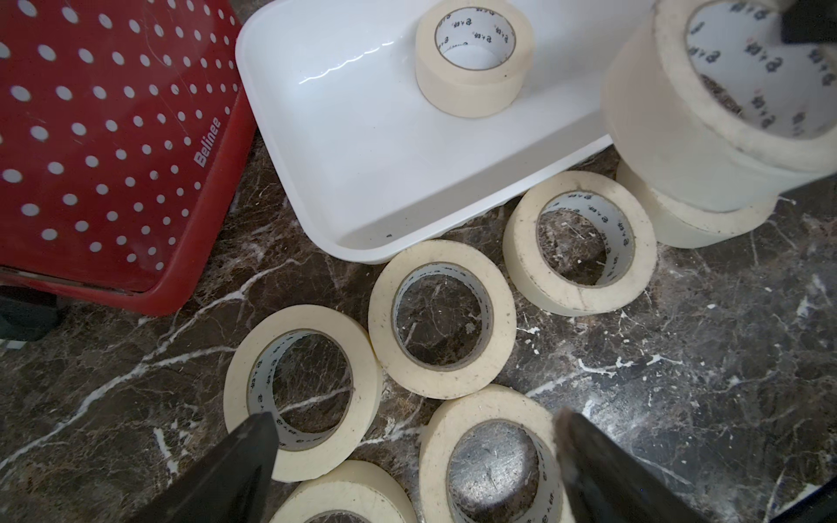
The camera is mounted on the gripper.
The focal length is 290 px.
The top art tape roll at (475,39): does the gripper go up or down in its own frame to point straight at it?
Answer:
Up
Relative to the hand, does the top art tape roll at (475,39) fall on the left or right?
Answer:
Right
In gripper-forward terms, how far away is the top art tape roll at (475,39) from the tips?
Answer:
334 mm
